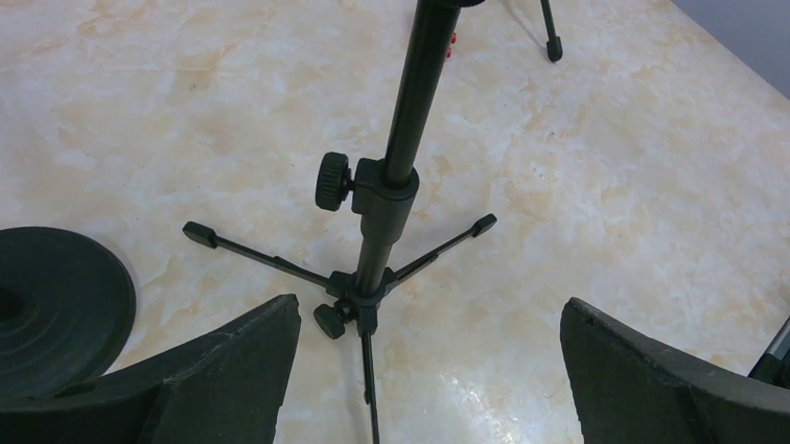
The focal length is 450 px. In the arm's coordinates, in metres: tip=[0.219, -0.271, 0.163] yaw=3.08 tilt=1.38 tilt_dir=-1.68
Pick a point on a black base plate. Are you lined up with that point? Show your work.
Black base plate: at (53, 282)
Spot straight below the gripper: (377, 394)
Error right in the image ≈ -0.186 m
Error up in the image ≈ 0.051 m
Image right, in the arm's axes = (cos(yaw), sin(yaw)) = (cos(3.08), sin(3.08)) = (-0.998, 0.062)
Image up, in the arm's axes = (-sin(yaw), cos(yaw)) = (-0.062, -0.998)
Move = error right × image right + error up × image up = -0.186 × (-0.998, 0.062) + 0.051 × (-0.062, -0.998) = (0.182, -0.062) m
Target = tip + move = (0.219, -0.271) + (0.182, -0.062) = (0.401, -0.333) m
Distance to move = √(0.182² + (-0.062)²) = 0.192 m
Lined up (within 0.02 m)? 0.192 ≥ 0.02, so no
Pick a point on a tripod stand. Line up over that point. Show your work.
Tripod stand: at (382, 183)
Spot straight below the gripper: (377, 394)
Error right in the image ≈ -0.017 m
Error up in the image ≈ 0.047 m
Image right, in the arm's axes = (cos(yaw), sin(yaw)) = (cos(3.08), sin(3.08)) = (-0.998, 0.062)
Image up, in the arm's axes = (-sin(yaw), cos(yaw)) = (-0.062, -0.998)
Move = error right × image right + error up × image up = -0.017 × (-0.998, 0.062) + 0.047 × (-0.062, -0.998) = (0.014, -0.048) m
Target = tip + move = (0.219, -0.271) + (0.014, -0.048) = (0.233, -0.319) m
Distance to move = √(0.014² + (-0.048)²) = 0.050 m
Lined up before the move (within 0.02 m)? 0.050 ≥ 0.02, so no
